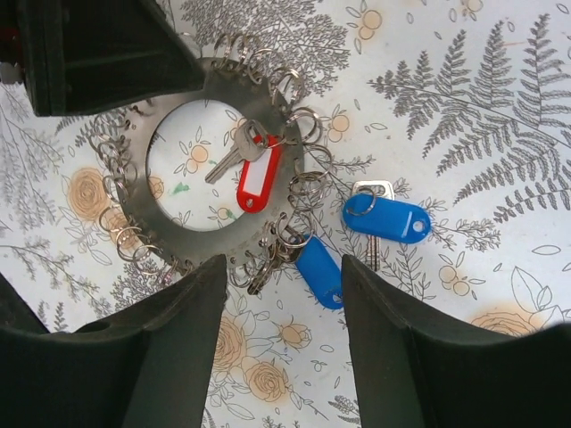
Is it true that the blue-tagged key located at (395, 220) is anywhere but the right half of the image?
no

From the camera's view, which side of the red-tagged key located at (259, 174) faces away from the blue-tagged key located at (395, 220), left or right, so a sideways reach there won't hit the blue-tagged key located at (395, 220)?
left

